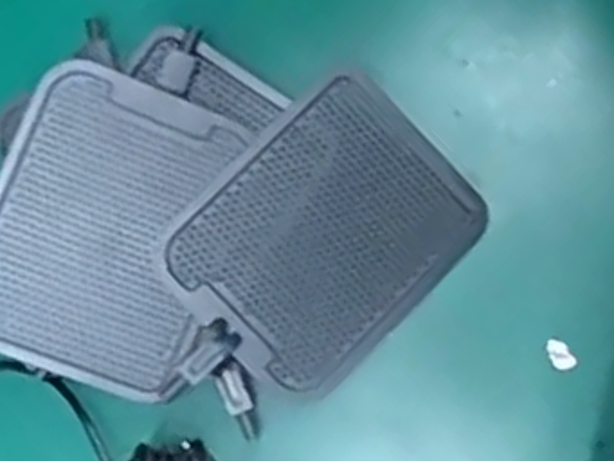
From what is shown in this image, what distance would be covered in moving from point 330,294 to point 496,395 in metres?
0.068

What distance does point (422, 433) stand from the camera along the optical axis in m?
0.384

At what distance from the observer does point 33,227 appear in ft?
1.216

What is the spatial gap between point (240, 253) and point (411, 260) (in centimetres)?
6.1

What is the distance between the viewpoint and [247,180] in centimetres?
38.1

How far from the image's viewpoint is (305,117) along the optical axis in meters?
0.383

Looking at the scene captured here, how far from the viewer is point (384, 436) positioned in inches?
15.14

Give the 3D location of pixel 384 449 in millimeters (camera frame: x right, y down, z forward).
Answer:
(27, 76, 384)

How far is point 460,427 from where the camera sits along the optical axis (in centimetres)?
38.4

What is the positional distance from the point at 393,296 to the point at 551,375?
62 millimetres

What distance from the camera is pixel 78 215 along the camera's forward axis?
0.372 meters

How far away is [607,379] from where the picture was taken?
1.239 feet

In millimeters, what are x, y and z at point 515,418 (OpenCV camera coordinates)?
(73, 66, 382)

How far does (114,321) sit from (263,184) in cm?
6.8

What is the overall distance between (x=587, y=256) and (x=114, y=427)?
7.00 inches

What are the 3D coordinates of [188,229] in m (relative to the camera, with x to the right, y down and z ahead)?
(-0.040, 0.000, 0.376)

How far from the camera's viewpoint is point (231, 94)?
0.387 m
